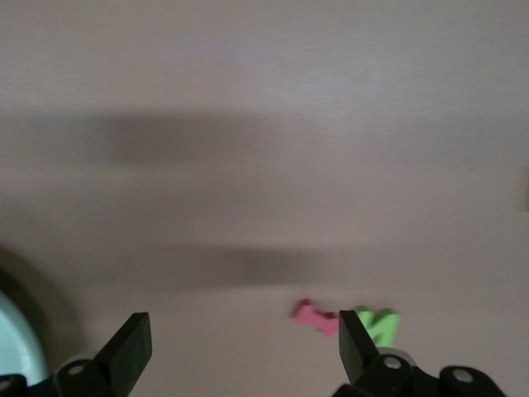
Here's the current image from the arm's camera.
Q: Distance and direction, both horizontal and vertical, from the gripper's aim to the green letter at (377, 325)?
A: Centering the claw on the green letter at (377, 325) means moving it 0.093 m to the right and 0.040 m down.
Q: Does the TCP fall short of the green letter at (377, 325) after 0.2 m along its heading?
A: no
